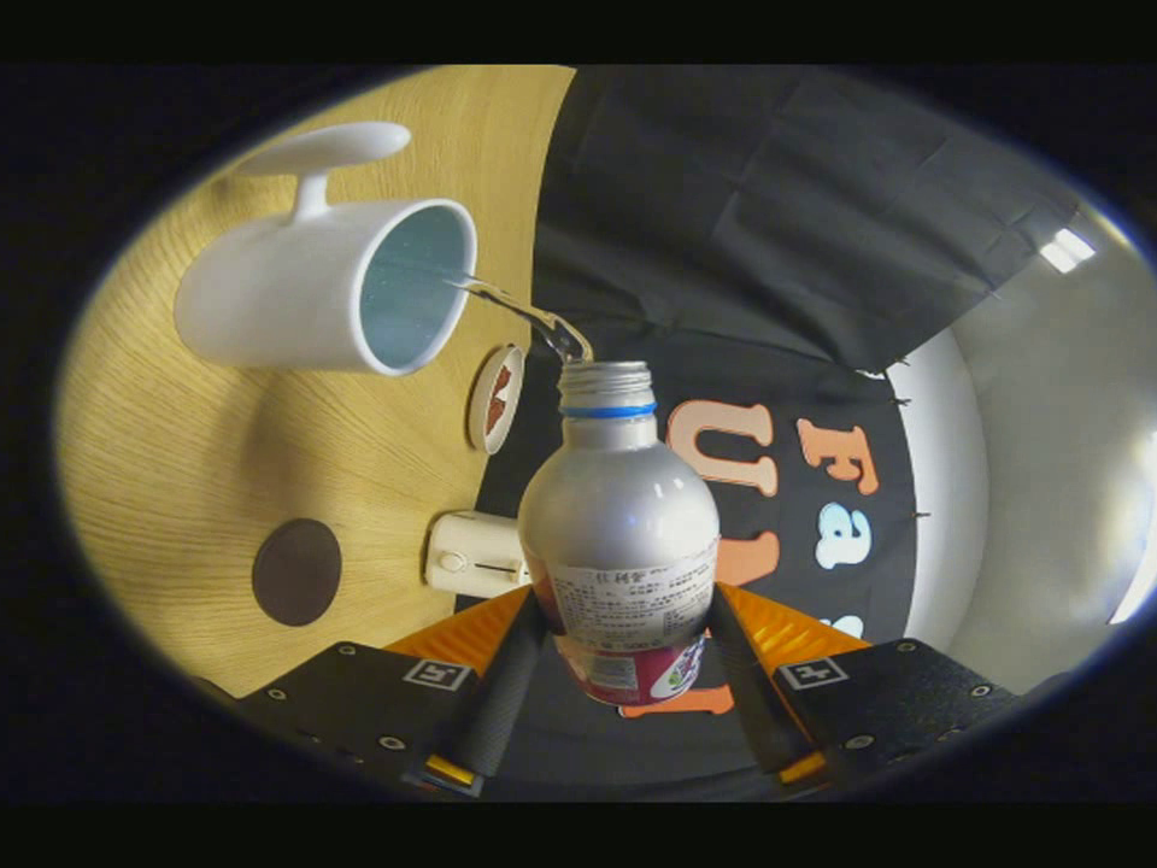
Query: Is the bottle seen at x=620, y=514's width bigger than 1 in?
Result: Yes
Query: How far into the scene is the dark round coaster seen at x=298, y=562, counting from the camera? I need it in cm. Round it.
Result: The depth is 18 cm.
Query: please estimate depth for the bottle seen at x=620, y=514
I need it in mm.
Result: 100 mm or so.
